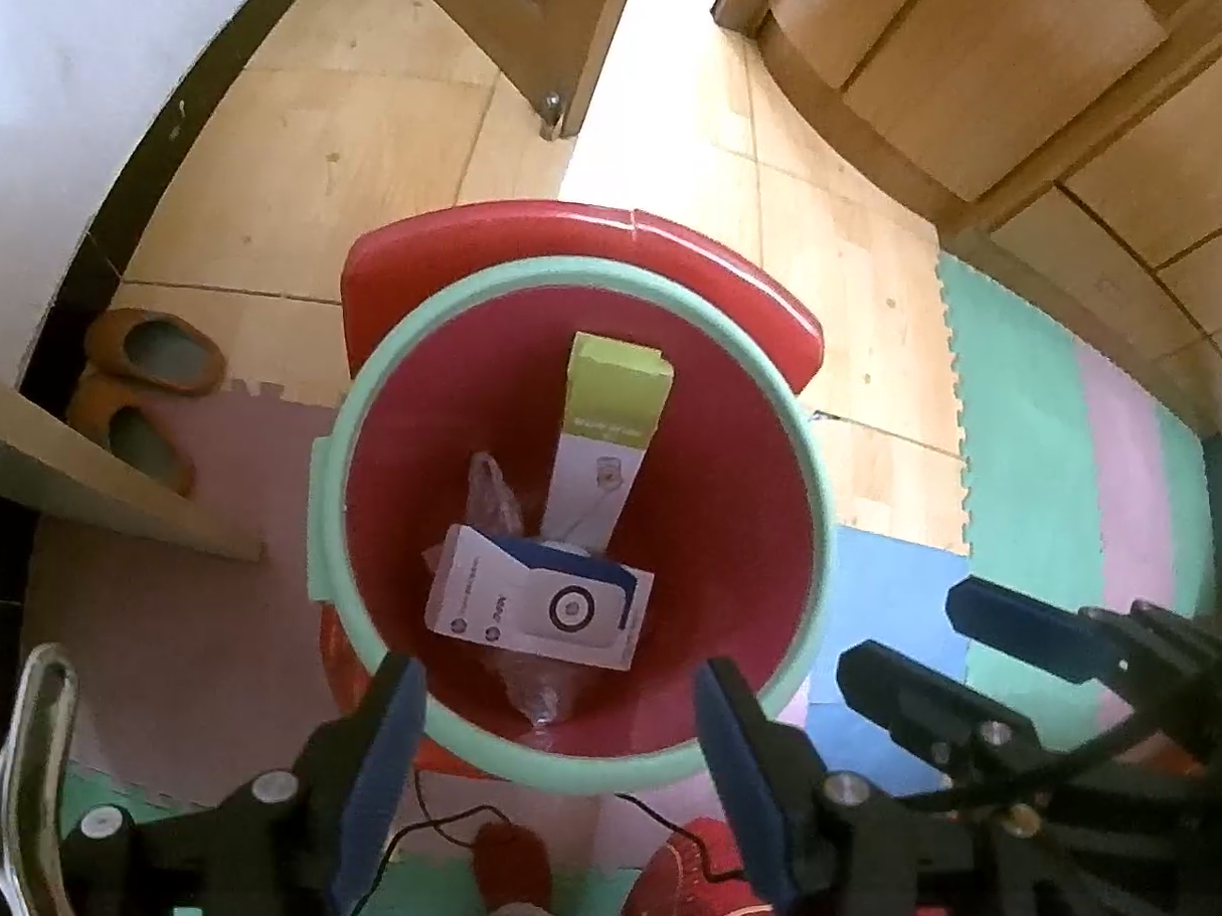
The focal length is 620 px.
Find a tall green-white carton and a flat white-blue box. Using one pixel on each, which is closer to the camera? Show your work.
Tall green-white carton: at (606, 445), depth ≈ 35.7 cm
Flat white-blue box: at (538, 599), depth ≈ 41.5 cm
Comparison: 35.7 < 41.5
Closer to the camera: tall green-white carton
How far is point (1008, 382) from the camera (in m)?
1.001
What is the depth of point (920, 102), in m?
0.799
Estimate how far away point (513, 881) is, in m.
0.640
